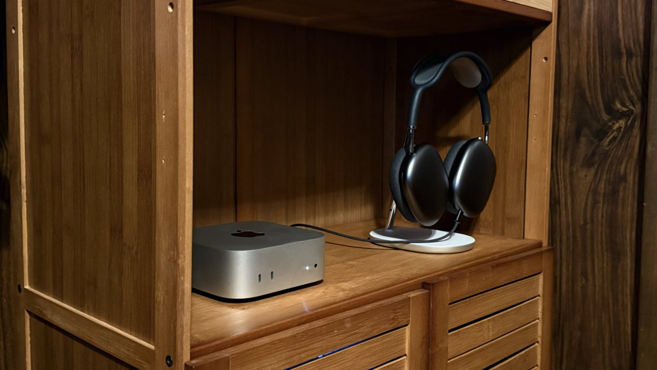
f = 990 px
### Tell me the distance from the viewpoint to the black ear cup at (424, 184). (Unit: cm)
around 107.8 centimeters

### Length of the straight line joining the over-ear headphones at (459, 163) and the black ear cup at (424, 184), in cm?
around 7.0 centimeters

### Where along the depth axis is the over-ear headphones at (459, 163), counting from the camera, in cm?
around 112.6 centimeters

